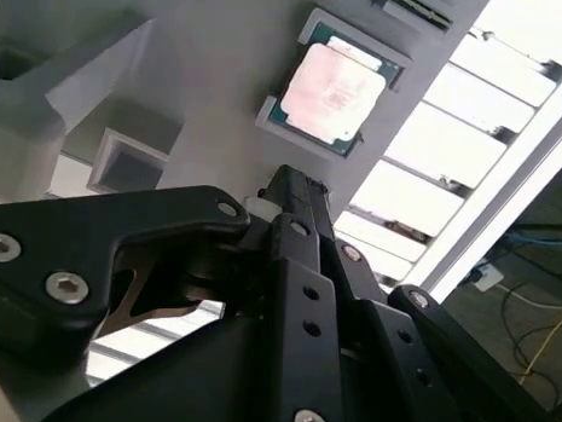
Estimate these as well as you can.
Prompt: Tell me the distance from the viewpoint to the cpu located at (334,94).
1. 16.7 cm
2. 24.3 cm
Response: 2

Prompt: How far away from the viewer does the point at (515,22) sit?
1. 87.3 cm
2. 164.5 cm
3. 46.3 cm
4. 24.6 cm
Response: 4

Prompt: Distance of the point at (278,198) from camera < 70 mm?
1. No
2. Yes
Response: 1

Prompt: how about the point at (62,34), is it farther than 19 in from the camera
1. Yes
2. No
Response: 2

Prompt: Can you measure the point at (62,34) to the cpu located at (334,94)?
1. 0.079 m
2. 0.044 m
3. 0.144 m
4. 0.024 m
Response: 3

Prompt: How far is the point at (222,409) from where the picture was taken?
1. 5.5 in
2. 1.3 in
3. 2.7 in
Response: 3

